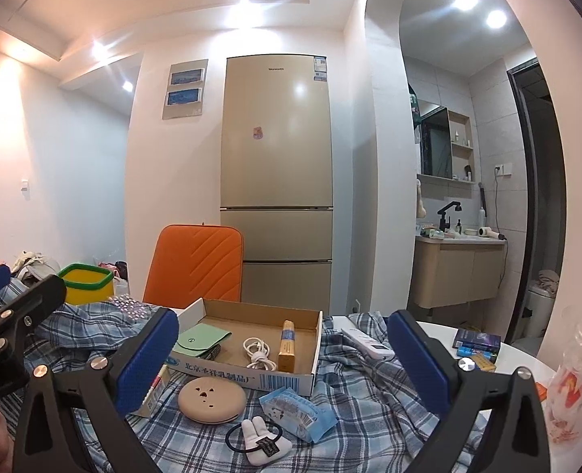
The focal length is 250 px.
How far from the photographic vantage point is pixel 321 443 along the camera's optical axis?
0.179 meters

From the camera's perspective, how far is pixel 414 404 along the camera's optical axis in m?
0.211

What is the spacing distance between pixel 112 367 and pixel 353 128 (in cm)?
177.0

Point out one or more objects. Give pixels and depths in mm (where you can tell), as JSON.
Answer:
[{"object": "plastic-wrapped cup", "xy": [581, 373]}, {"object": "green pouch", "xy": [201, 337], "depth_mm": 348}, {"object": "open cardboard box", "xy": [250, 373], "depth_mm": 271}, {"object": "white bunny hair tie", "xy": [260, 438]}, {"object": "blue tissue pack", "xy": [299, 413], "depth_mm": 207}, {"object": "white remote", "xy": [366, 342], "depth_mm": 347}]

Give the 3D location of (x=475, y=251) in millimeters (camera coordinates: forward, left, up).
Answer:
(1256, -1175, -91)

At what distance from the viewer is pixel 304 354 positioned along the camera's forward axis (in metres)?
0.360

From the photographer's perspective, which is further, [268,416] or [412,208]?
[412,208]

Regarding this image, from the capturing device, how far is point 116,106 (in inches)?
96.50

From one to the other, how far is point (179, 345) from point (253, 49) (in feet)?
6.584

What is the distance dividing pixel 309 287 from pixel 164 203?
118.9 centimetres

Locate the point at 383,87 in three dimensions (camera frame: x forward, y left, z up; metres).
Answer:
(1.155, -0.533, 0.847)

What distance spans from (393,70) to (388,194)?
77.6cm

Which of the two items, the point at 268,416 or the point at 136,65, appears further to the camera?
the point at 136,65

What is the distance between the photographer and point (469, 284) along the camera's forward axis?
1.290 metres

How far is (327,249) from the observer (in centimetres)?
116.2

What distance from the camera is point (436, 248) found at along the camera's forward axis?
1237 millimetres

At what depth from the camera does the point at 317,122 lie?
1095 mm

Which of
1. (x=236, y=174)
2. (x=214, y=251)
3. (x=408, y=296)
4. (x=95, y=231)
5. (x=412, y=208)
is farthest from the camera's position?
(x=95, y=231)
